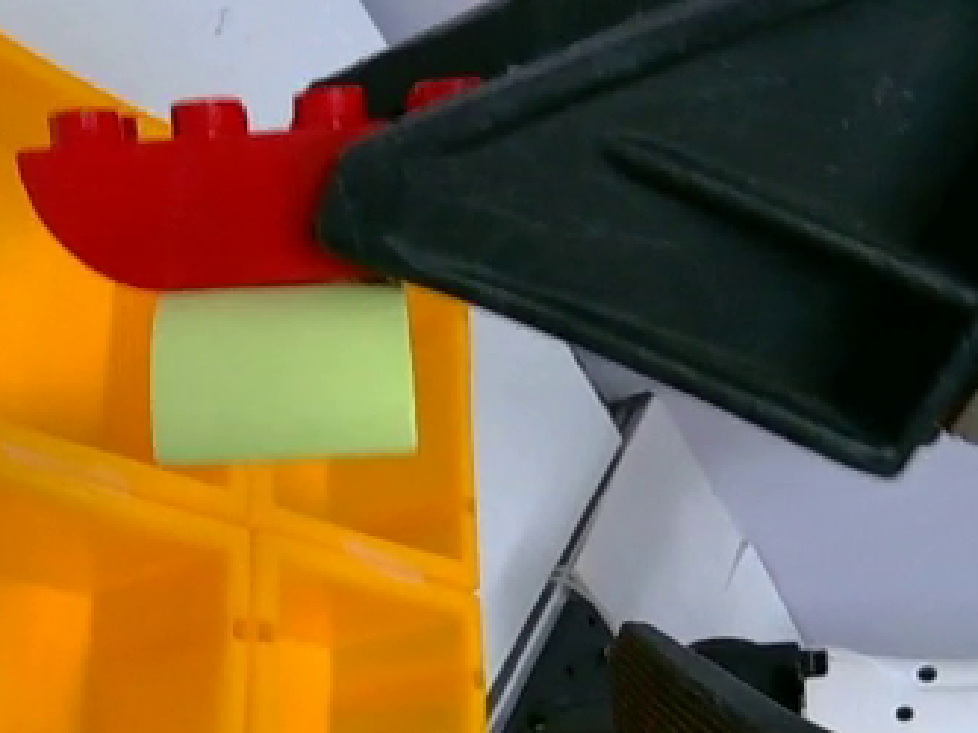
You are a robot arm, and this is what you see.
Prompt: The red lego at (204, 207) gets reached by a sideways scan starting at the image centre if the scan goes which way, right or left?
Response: left

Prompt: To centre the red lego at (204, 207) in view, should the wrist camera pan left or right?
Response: left

